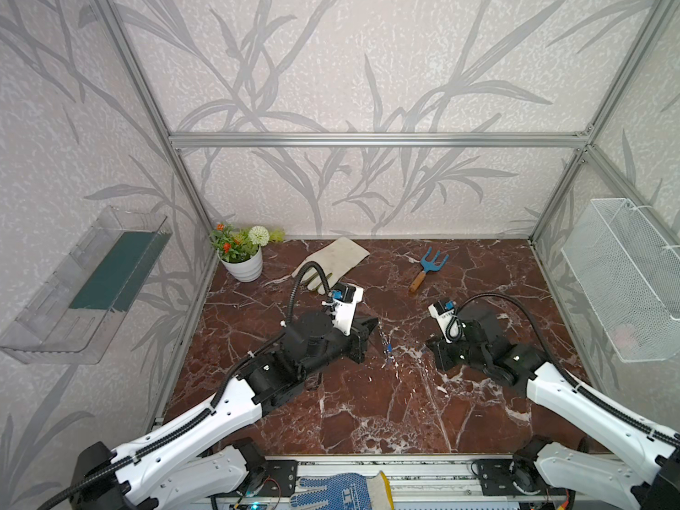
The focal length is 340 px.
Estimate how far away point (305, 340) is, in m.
0.51
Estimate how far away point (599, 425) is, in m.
0.47
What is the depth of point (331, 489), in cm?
73.1
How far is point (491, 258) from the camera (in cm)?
119.6
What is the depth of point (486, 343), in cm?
61.3
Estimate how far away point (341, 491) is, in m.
0.73
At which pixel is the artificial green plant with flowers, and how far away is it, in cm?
(230, 248), 99.5 cm
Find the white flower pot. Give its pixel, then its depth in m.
(250, 269), 1.059 m
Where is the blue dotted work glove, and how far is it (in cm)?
(357, 500), 72.1 cm
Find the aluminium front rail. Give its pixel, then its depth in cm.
(434, 500), 73.1 cm
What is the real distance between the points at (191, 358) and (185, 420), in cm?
54.6
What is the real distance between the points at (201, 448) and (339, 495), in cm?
40.2
